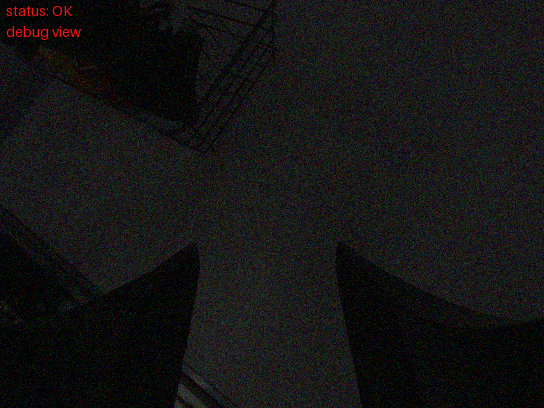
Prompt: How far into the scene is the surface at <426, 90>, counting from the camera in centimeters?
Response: 46.1 cm

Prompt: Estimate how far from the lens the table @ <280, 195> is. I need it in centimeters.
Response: 46.7 cm

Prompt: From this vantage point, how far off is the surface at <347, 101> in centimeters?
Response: 45.6 cm

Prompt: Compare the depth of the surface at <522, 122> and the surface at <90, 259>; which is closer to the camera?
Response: The surface at <522, 122>

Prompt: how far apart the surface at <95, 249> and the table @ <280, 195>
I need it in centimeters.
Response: 30.7 cm

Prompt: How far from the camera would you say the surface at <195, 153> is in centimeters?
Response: 52.9 cm

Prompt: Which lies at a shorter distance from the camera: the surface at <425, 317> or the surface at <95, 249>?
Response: The surface at <425, 317>

